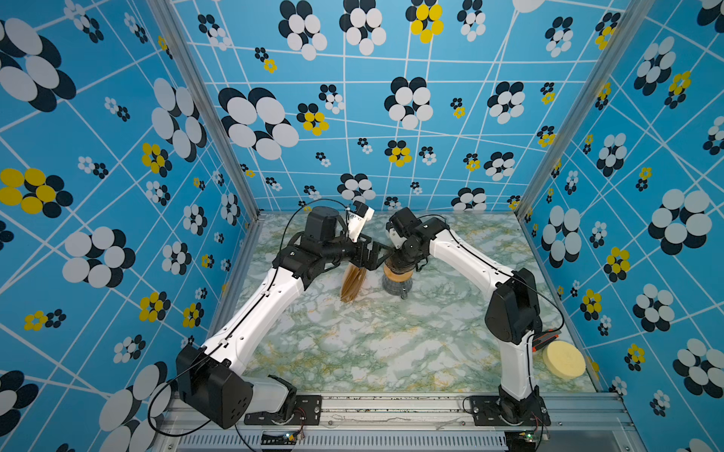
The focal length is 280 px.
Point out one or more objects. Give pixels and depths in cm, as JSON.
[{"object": "clear glass carafe", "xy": [402, 289], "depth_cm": 90.1}]
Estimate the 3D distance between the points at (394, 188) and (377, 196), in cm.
8.6
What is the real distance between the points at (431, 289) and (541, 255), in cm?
51.1
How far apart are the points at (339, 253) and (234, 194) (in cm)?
70.8
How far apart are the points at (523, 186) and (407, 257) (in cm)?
71.4
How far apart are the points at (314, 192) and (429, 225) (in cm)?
67.2
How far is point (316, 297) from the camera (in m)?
0.976
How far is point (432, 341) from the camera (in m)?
0.879
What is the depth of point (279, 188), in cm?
118.3
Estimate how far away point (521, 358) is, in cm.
57.9
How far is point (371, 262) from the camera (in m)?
0.636
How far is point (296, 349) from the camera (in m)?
0.863
